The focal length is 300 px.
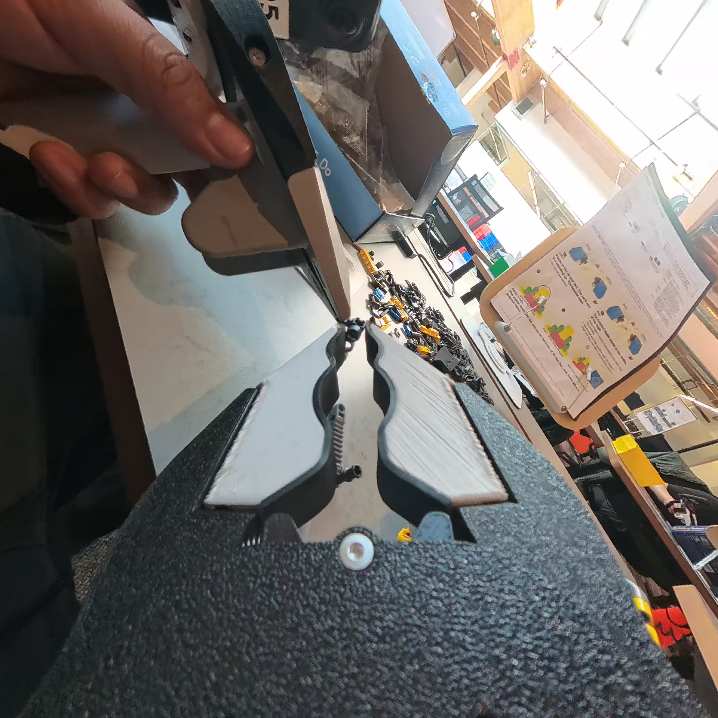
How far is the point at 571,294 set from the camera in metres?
0.546

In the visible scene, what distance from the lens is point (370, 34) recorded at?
0.165m

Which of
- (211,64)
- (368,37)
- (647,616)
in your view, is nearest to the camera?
(211,64)

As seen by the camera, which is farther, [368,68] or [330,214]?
[368,68]

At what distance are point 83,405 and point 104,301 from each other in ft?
0.417

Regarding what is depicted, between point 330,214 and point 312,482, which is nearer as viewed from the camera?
point 312,482

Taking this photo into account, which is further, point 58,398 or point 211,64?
point 58,398

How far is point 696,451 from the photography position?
4.386 metres

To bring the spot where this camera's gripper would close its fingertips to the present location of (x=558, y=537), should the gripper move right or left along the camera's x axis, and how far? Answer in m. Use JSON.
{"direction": "right", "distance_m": 0.039}

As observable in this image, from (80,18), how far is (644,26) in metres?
7.321

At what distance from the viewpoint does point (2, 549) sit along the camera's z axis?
14.3cm

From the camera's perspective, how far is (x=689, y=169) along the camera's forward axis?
173.37 inches

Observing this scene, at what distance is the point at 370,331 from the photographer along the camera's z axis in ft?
0.418

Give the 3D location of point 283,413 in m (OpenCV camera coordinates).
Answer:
(-0.021, 0.015, 0.086)

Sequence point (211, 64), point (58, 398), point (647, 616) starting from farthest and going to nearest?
1. point (58, 398)
2. point (647, 616)
3. point (211, 64)

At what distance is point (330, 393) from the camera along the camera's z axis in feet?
0.335

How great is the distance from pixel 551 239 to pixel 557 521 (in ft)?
2.003

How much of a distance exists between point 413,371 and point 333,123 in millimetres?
430

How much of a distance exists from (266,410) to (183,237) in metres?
0.157

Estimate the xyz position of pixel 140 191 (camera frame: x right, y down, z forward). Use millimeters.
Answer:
(-91, -70, 126)

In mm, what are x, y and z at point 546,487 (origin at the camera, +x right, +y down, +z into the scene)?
(41, 28, 67)

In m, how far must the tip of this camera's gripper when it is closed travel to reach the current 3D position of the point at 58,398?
0.202

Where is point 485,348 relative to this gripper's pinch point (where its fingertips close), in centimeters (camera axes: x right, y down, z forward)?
(28.4, -0.9, 51.9)

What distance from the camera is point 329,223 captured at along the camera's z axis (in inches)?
5.05

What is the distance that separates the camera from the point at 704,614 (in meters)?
0.490

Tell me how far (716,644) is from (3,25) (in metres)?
0.884

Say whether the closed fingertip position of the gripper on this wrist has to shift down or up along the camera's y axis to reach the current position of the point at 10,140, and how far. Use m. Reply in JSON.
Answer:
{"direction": "up", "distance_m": 0.065}
